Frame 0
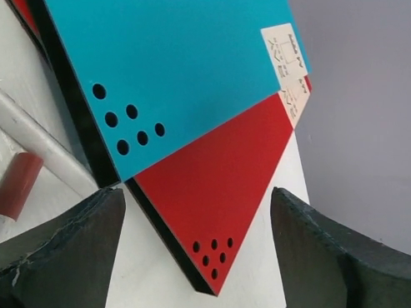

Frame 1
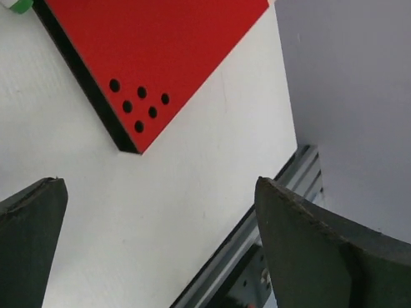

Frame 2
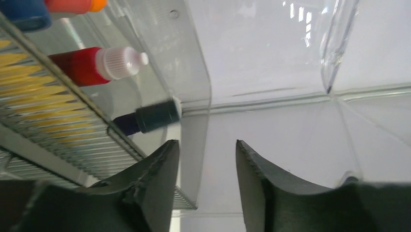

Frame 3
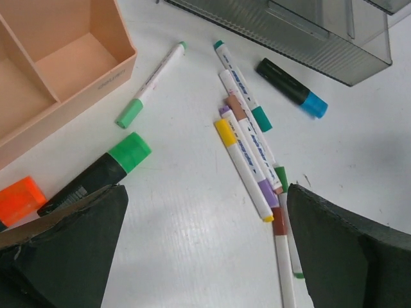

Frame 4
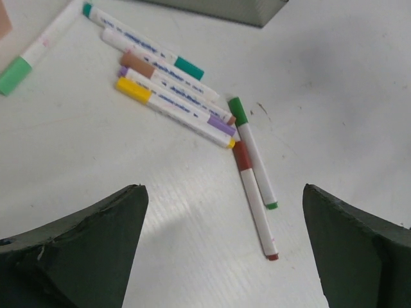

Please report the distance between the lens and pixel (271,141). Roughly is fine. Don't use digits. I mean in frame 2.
Six hundred seventy-four millimetres

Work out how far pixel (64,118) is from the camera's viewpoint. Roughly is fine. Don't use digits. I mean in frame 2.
One hundred five millimetres

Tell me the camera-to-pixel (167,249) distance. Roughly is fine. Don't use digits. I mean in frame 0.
Two hundred fifty-four millimetres

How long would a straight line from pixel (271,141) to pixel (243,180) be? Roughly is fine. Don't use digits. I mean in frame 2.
Five hundred ninety-four millimetres

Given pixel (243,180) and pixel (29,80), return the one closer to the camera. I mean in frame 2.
Pixel (29,80)

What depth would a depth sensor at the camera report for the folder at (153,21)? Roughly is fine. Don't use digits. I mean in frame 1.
Two hundred twenty-seven millimetres

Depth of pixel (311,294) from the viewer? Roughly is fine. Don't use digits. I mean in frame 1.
Ninety-eight millimetres

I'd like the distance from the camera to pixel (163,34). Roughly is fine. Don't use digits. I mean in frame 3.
Three hundred nineteen millimetres

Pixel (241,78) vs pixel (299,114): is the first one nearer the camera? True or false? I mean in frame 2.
True

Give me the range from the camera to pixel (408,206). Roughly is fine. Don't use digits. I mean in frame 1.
Five hundred forty-five millimetres

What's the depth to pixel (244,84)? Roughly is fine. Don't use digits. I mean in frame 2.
Six hundred sixteen millimetres

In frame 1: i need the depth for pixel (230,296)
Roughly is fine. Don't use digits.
Three hundred forty-one millimetres

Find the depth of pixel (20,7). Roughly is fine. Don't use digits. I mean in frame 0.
One hundred sixty-eight millimetres

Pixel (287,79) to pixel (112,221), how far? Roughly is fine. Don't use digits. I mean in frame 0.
Two hundred sixty-eight millimetres

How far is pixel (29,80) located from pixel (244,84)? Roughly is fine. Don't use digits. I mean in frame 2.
Five hundred sixty-five millimetres

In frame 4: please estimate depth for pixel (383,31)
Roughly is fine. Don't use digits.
Four hundred forty-three millimetres

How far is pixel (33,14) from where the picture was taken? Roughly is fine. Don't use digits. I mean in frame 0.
One hundred seventy-three millimetres

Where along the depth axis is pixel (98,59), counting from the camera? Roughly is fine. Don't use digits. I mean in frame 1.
One hundred ninety-one millimetres

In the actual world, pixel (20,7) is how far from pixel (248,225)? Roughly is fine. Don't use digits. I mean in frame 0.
Two hundred thirty millimetres

